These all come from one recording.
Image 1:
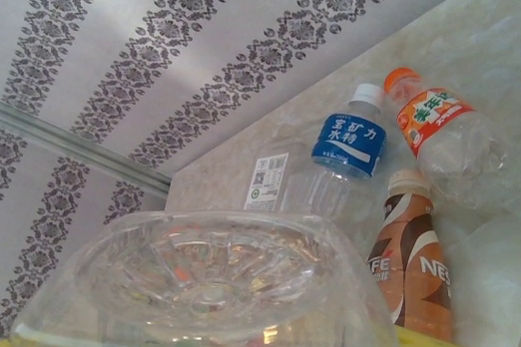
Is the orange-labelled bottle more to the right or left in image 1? right
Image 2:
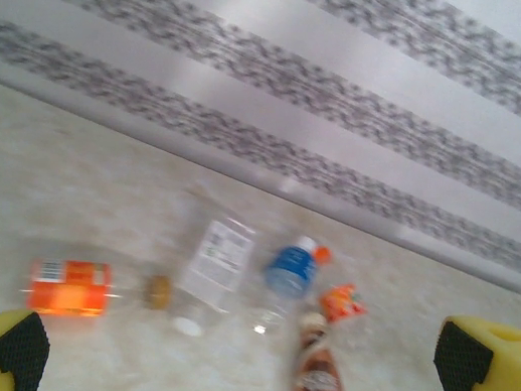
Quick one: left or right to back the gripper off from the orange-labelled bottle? right
